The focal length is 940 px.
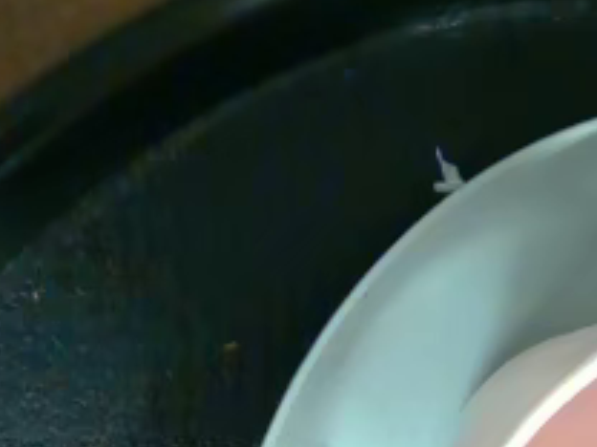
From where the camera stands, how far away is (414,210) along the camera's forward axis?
6.95 inches

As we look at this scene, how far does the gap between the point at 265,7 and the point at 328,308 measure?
55 mm

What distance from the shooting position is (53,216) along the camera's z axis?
168mm

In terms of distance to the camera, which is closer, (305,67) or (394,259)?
(394,259)

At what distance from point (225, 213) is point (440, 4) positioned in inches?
2.19

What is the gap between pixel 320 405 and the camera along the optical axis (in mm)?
153

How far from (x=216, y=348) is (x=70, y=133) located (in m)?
0.045

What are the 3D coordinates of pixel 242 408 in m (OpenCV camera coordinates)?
(-0.010, 0.034, 0.171)

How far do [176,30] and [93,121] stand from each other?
0.066ft

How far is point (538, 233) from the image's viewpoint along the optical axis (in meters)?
0.164

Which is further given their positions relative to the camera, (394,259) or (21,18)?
(21,18)

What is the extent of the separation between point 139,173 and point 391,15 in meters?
0.054

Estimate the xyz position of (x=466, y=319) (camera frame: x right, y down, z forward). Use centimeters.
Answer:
(3.0, 1.7, 16.2)

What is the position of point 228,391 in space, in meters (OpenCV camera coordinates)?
(-0.012, 0.030, 0.171)

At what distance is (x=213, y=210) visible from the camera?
0.567 ft

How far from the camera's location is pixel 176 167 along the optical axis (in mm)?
173

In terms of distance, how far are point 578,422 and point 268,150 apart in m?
0.074

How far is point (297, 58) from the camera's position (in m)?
0.173

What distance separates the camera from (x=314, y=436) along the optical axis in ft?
0.505

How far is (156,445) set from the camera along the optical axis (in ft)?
0.554
